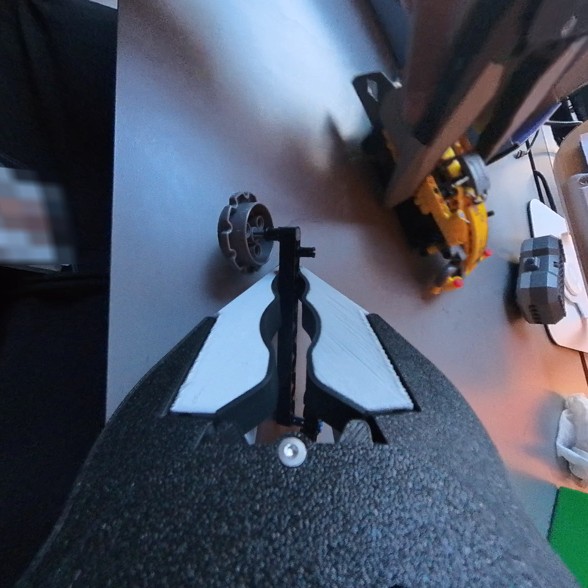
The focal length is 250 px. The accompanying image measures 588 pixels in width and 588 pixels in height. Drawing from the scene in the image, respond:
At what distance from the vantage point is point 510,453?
0.237 m

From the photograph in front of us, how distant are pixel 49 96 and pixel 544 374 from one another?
565 mm

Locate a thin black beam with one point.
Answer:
(288,318)

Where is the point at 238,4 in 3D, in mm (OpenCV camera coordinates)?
(-40, -207, 177)

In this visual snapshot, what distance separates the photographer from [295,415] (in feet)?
0.472

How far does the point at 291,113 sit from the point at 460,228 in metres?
0.150

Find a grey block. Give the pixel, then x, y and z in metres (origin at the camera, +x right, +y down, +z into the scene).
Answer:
(540, 283), at (0.263, -0.011, 0.263)

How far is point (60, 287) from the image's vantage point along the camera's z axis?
16.7 cm

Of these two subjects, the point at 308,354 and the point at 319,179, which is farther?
the point at 319,179

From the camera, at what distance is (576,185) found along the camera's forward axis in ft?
0.913

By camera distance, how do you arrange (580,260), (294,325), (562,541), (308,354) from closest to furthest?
(308,354) < (294,325) < (562,541) < (580,260)

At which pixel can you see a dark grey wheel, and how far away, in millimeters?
(245,237), 112 millimeters

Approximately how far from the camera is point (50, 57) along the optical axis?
18.8 cm

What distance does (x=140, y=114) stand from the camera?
0.430 feet

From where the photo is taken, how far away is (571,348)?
1.168 feet

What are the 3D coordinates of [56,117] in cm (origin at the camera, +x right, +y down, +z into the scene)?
(-18.4, -13.7, 19.1)

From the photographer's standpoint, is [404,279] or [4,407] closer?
[4,407]

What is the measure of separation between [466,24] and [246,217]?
0.127 m

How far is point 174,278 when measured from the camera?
0.411 feet

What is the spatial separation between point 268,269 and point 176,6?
0.173 meters
